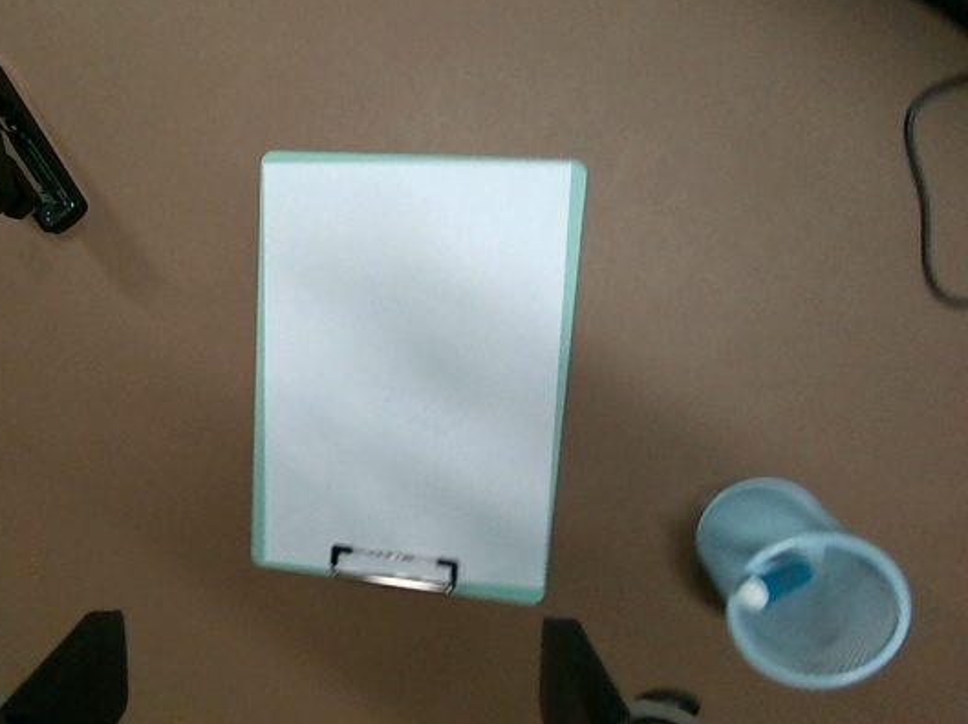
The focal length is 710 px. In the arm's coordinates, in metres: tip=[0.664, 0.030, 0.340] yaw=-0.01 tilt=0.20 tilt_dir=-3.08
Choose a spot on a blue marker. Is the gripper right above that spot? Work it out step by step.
Blue marker: at (780, 574)
Going straight down, the gripper lands at: (461, 398)
Offset right in the picture: about 0.200 m
Offset up in the picture: about -0.101 m
Picture right, in the arm's axes = (cos(yaw), sin(yaw)) = (cos(-0.01), sin(-0.01)) = (1.000, -0.010)
Picture up, in the arm's axes = (-sin(yaw), cos(yaw)) = (0.010, 1.000)
Move = offset right * picture right + offset up * picture up = 0.200 * (1.000, -0.010) + (-0.101) * (0.010, 1.000) = (0.199, -0.103) m
Goal = tip + move = (0.664, 0.030) + (0.199, -0.103) = (0.863, -0.073) m
Length of the move = sqrt(0.199^2 + (-0.103)^2) = 0.224 m
Lined up (within 0.02 m)? 0.224 >= 0.02, so no
